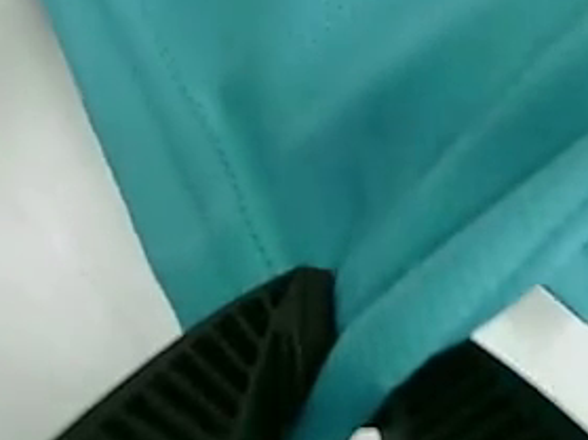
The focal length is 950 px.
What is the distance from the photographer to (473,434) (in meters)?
0.099

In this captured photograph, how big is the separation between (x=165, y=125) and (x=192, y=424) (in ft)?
0.327

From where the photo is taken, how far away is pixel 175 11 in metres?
0.190

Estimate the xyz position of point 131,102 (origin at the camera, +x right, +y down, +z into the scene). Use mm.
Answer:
(-32, -24, 194)

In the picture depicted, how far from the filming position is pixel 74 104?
0.692 ft

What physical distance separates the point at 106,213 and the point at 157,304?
0.025 metres

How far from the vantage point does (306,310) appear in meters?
0.123

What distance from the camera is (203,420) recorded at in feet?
0.334

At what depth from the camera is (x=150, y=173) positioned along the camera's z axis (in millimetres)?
194

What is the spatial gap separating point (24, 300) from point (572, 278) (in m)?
0.127

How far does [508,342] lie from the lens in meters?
0.225

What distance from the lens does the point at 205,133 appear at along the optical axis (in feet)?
0.614

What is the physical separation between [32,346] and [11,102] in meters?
0.062

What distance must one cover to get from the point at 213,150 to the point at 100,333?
7.1 centimetres

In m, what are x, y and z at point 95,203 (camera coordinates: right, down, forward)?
(-0.044, -0.004, 0.221)

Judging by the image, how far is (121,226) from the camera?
0.729 ft

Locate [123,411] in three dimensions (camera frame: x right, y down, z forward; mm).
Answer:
(-17, 20, 102)
